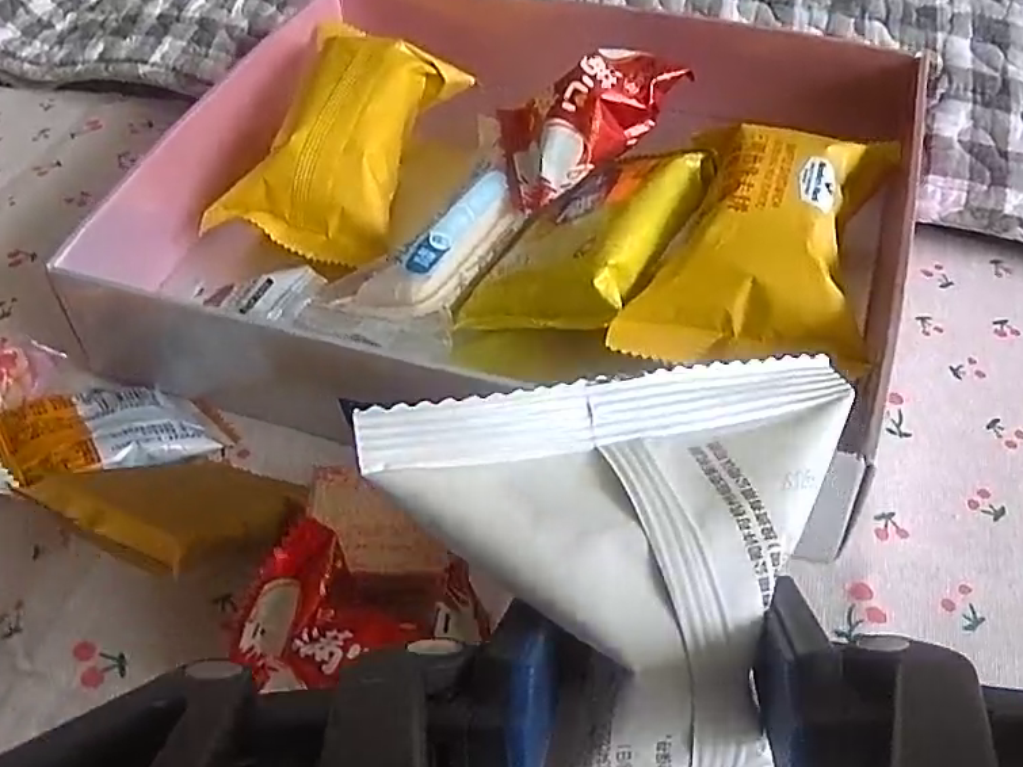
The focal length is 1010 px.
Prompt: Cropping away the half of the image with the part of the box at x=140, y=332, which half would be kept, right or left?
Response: Right.

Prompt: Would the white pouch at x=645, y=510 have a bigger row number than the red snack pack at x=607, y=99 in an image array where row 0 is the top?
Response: Yes.

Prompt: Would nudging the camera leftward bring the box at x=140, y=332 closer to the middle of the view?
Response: Yes.

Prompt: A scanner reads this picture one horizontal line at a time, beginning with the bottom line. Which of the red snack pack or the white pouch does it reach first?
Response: The white pouch.

